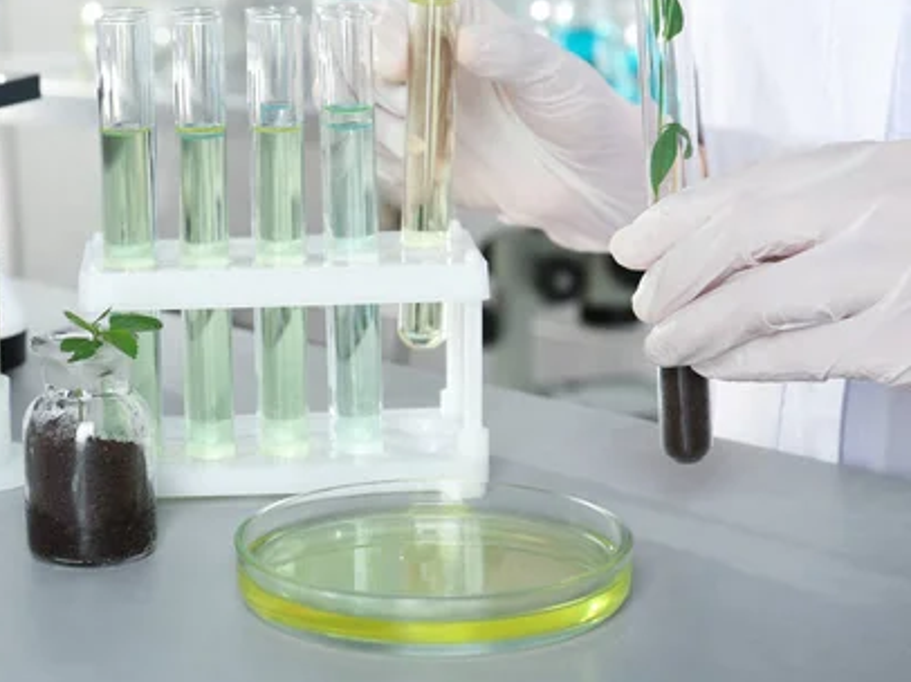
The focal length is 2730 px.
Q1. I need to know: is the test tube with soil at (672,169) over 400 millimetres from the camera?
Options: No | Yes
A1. Yes

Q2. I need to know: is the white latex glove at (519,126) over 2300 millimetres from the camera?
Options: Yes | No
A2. No

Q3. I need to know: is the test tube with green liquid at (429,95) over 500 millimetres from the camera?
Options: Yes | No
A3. Yes

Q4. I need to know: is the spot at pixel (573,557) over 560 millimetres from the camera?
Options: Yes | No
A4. Yes

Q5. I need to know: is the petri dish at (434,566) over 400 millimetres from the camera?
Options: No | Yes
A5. Yes

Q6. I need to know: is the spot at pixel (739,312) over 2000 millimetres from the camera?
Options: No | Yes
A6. No

